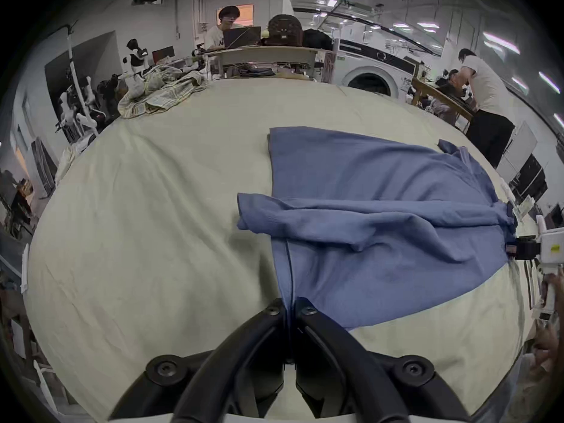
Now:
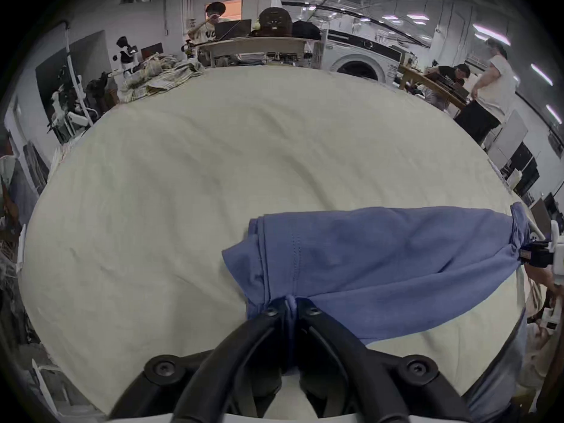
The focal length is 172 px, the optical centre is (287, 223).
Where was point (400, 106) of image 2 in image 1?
[416, 133]
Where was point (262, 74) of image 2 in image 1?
[270, 89]
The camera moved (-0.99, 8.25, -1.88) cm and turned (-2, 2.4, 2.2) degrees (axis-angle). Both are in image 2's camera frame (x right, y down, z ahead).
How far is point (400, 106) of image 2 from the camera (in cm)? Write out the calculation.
Same point in image 1: (416, 133)
Lens distortion: too large to triangulate
Estimated depth ≈ 38.1 cm
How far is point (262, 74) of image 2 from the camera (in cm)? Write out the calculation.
Same point in image 1: (270, 89)
Lens distortion: too large to triangulate
Estimated depth ≈ 41.4 cm
